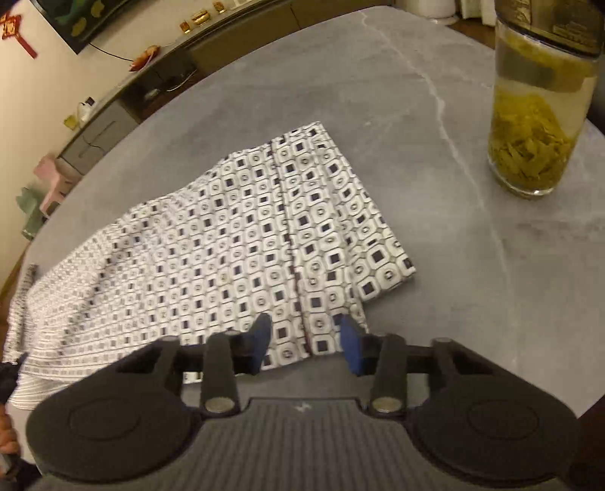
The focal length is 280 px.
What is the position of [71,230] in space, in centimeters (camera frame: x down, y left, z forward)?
(-6.5, 51.1, 47.1)

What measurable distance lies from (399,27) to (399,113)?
278 mm

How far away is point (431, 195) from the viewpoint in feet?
0.648

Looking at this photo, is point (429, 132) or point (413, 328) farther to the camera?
point (429, 132)

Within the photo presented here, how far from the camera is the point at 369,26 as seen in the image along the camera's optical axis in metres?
0.373

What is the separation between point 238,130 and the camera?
1.119ft

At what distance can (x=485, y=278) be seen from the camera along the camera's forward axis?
15.6cm

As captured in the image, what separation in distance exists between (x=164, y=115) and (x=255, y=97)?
26.0cm

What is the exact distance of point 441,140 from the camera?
0.217 m

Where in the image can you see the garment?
[234,241]

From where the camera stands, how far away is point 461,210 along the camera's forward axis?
0.183 m

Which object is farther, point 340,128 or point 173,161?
point 173,161

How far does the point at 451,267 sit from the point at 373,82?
252 millimetres

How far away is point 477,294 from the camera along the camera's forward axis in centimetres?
15.4

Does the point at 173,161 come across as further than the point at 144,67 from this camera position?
No

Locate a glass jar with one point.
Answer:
(537, 113)

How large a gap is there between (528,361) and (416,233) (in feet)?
0.388

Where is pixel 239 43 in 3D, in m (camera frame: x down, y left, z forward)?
(-1.203, 0.345, 1.207)

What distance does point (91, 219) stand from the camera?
17.08 inches
